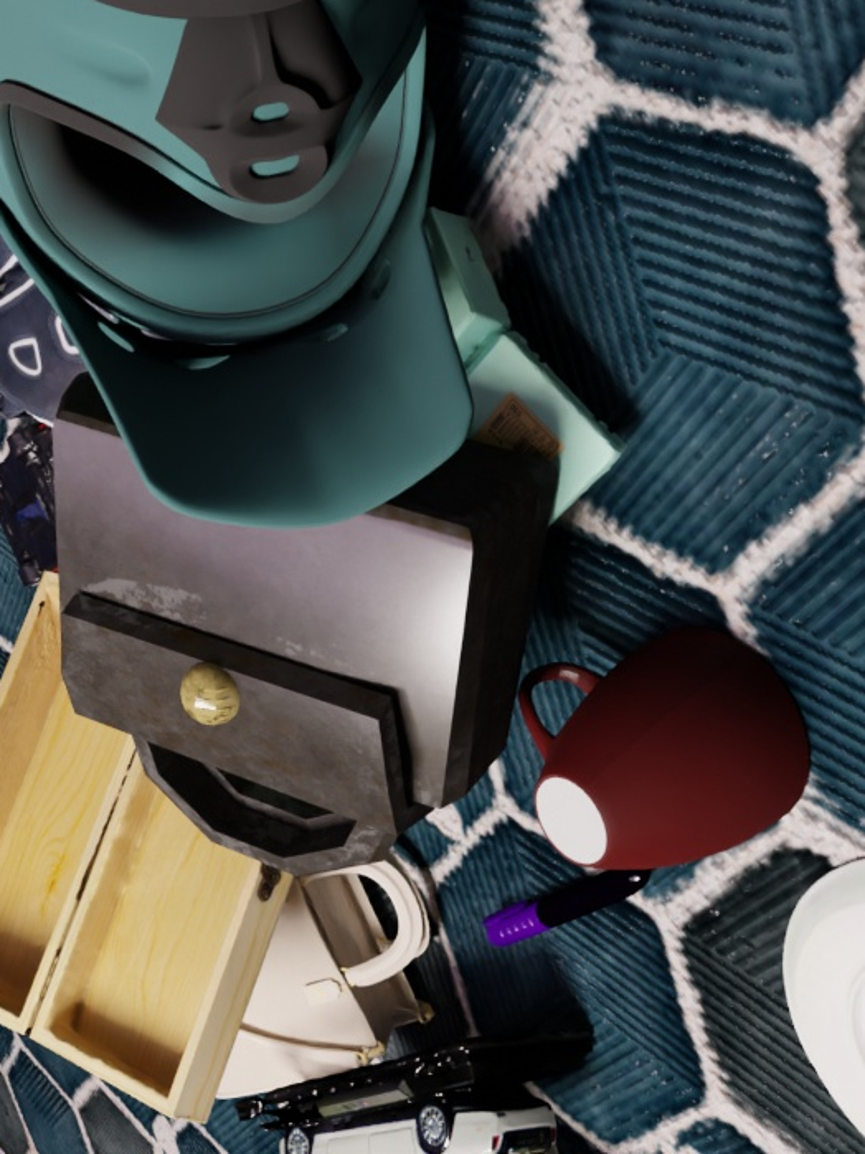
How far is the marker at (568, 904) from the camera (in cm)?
71.8
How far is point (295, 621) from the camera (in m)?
0.567
